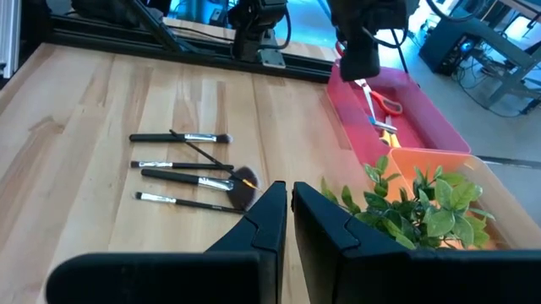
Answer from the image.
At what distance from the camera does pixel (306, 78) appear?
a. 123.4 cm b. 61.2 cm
b.
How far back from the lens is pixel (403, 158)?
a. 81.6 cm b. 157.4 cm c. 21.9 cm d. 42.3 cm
d.
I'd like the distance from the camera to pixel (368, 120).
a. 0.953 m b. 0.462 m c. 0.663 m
b.
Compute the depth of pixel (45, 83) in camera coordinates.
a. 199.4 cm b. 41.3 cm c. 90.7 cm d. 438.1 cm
b.
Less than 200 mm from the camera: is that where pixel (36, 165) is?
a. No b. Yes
a.
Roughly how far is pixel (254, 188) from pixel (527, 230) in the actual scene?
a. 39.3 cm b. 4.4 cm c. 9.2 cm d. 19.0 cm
a.
